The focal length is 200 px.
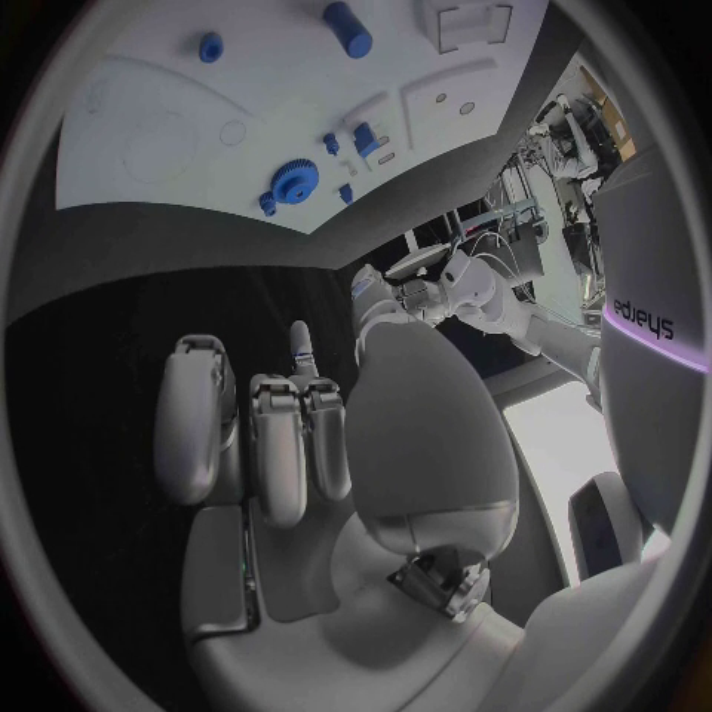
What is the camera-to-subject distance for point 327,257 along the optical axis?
59.3cm

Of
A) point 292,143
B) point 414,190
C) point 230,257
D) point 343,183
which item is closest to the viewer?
point 292,143

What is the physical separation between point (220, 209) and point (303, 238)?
0.725 feet

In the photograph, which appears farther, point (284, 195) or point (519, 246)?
point (519, 246)

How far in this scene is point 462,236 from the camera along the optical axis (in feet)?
3.792

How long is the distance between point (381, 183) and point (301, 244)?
0.206 metres

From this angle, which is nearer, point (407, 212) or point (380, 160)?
point (380, 160)

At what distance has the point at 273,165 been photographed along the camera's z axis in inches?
6.63

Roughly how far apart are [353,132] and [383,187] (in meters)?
0.182

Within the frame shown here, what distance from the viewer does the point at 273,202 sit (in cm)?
21.1

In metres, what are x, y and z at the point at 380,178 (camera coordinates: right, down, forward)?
(0.049, -0.233, 0.279)

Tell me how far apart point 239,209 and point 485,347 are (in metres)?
3.052

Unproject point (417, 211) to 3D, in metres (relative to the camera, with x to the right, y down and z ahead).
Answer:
(0.191, -0.331, 0.499)

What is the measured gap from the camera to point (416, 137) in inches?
7.66

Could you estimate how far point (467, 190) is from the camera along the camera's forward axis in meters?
0.436

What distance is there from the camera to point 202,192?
14.3cm

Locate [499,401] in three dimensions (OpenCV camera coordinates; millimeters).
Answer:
(1923, 481, 2149)

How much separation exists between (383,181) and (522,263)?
144.0 cm

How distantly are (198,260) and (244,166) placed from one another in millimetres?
168

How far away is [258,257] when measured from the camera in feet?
1.197

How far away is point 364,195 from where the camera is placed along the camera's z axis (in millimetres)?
324

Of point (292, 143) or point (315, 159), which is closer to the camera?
point (292, 143)

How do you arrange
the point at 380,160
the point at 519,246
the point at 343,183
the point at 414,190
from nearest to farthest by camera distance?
the point at 380,160, the point at 343,183, the point at 414,190, the point at 519,246
